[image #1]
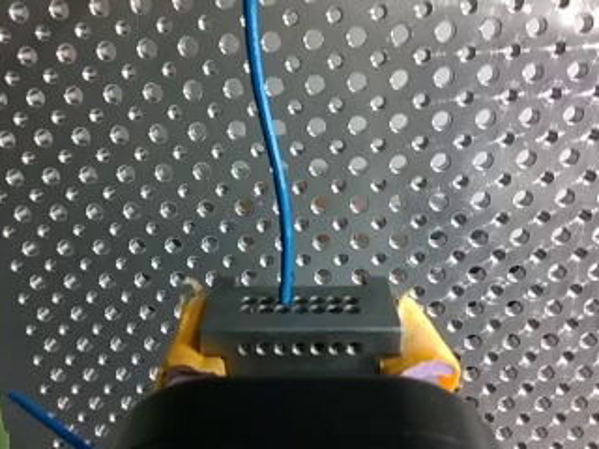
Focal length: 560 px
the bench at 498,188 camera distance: 283 mm
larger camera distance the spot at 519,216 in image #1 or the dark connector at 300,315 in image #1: The spot at 519,216 in image #1
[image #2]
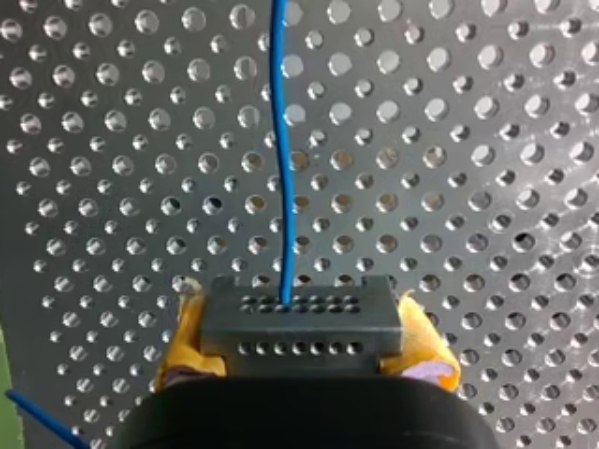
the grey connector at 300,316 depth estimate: 125 mm
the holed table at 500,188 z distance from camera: 249 mm
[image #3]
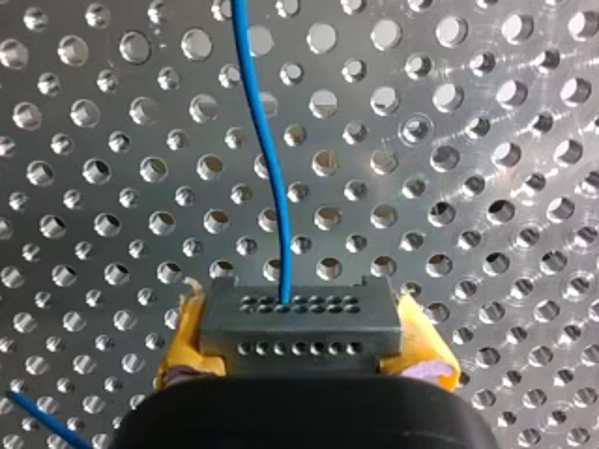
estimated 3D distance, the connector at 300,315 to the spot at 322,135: 83 mm
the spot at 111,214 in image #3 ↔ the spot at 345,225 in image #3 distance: 85 mm
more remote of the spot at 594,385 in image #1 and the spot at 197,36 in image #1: The spot at 594,385 in image #1
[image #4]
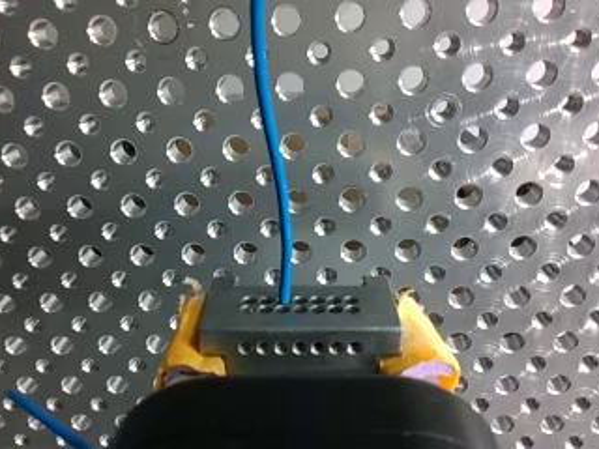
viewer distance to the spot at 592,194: 199 mm
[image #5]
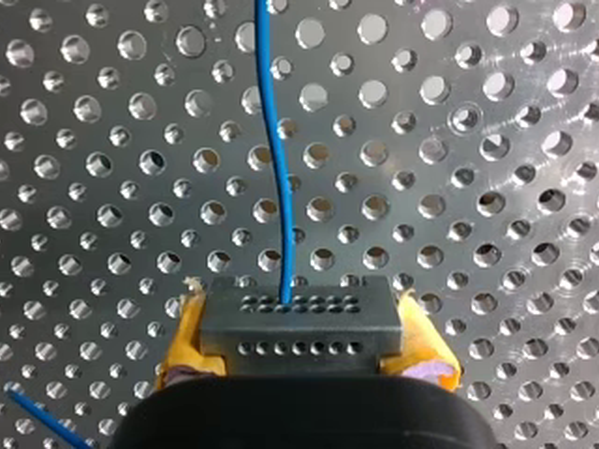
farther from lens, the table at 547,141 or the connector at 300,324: The table
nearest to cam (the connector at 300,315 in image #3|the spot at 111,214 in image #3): The connector at 300,315 in image #3
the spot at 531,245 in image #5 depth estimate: 206 mm
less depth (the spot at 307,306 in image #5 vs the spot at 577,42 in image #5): The spot at 307,306 in image #5
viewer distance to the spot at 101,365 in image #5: 240 mm
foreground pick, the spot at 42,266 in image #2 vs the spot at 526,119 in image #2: The spot at 526,119 in image #2
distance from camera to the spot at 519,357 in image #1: 311 mm
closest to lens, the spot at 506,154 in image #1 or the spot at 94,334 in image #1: The spot at 506,154 in image #1
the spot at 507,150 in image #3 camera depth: 193 mm
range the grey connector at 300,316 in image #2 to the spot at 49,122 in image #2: 185 mm
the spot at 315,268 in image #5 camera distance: 216 mm
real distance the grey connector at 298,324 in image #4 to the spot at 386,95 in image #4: 103 mm
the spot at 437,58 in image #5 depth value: 186 mm
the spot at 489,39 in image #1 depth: 262 mm
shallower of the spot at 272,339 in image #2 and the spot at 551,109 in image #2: The spot at 272,339 in image #2
